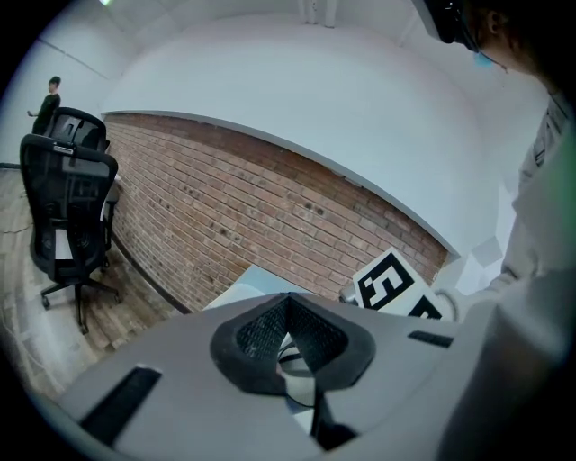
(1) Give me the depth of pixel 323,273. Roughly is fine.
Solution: Roughly 0.74 meters from the viewpoint.
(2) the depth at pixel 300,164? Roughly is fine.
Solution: Somewhere near 0.69 meters.
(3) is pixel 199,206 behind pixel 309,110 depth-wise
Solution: yes
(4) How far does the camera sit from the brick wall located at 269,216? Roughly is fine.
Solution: About 0.73 meters from the camera.
